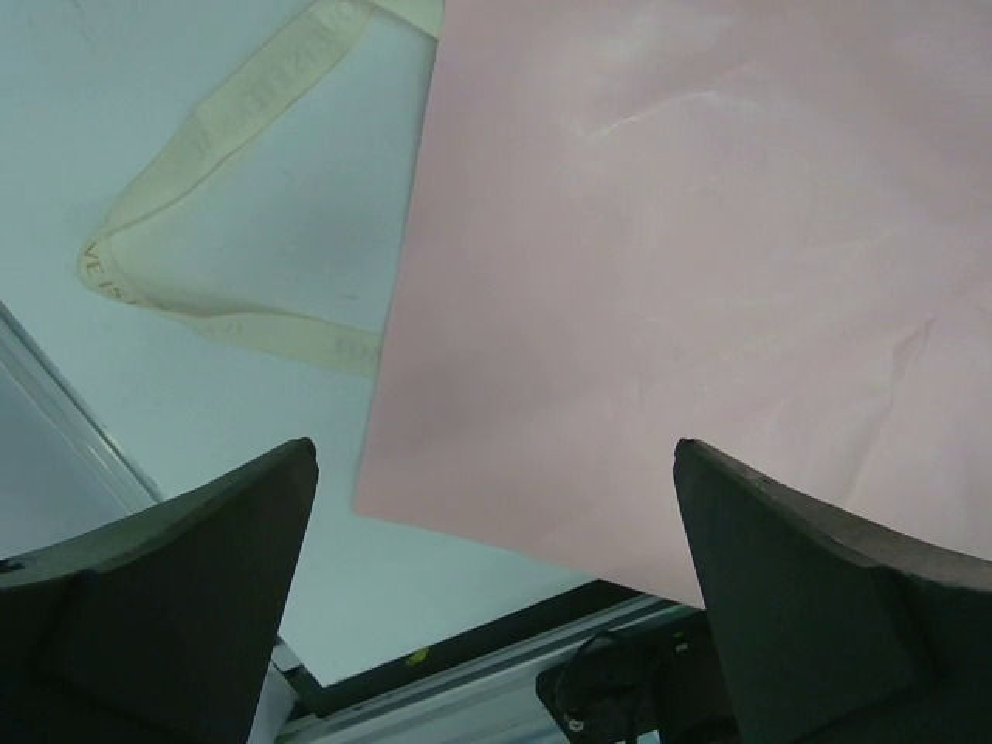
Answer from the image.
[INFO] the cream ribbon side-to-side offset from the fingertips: 7.9 cm left
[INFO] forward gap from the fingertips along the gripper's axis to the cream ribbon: 20.6 cm
